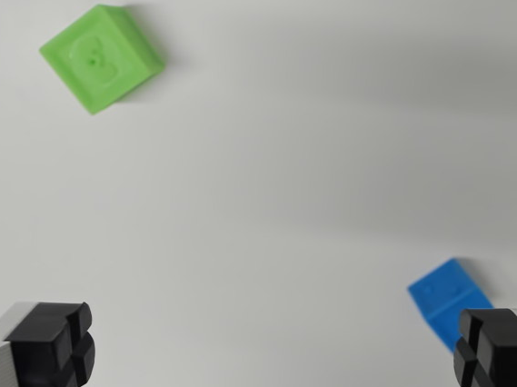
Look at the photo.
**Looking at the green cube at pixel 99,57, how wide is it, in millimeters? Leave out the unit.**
71

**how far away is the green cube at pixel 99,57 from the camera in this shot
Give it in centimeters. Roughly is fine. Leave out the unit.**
32

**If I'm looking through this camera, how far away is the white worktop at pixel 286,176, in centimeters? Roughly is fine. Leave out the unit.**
40

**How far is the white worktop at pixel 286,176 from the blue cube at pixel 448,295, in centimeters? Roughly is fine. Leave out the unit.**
17

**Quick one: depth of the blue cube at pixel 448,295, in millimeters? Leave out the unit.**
401

